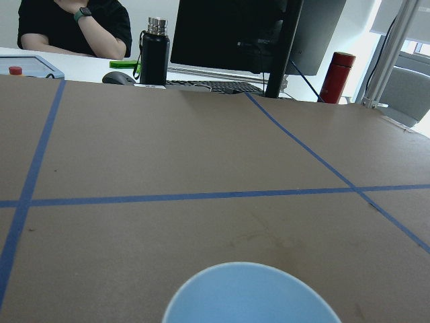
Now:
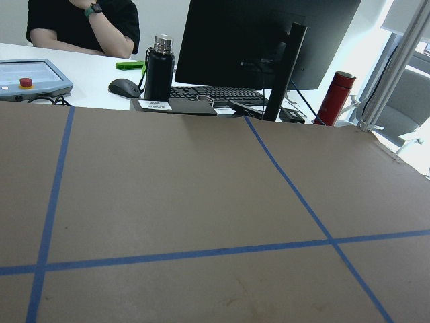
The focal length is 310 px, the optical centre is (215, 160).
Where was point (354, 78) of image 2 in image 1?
[353, 56]
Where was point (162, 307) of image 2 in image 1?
[170, 240]
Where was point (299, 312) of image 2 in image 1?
[332, 248]
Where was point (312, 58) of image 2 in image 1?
[309, 39]
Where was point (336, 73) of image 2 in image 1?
[335, 53]
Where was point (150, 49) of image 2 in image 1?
[144, 32]
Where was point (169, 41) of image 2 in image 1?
[163, 21]
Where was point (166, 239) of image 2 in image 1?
[171, 183]
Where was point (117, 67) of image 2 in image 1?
[111, 66]
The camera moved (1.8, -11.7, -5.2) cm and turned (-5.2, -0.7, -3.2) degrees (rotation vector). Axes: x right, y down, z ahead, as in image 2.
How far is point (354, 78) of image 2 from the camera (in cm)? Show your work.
In image 1: (353, 56)
Lens distortion: small
With the camera's turn undone = (353, 56) rotated by (5.2, 0.7, 3.2) degrees = (369, 31)
Shift in y = 31 − 78 = -47 px
Pixels from centre = 31 − 160 = -129 px
Depth = (focal length × move down − pixels from centre × move ahead) / shift = (310 × (-11.7) − (-129) × (-5.2)) / (-47) = (-3627 − 670.8) / (-47) = -4297.8 / (-47) = 91.4 cm
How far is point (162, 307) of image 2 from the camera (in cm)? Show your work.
In image 1: (170, 240)
Lens distortion: small
With the camera's turn undone = (170, 240) rotated by (5.2, 0.7, 3.2) degrees = (171, 208)
Shift in y = 208 − 307 = -99 px
Pixels from centre = 208 − 160 = 48 px
Depth = (focal length × move down − pixels from centre × move ahead) / shift = (310 × (-11.7) − 48 × (-5.2)) / (-99) = (-3627 − (-249.6)) / (-99) = -3377.4 / (-99) = 34.1 cm
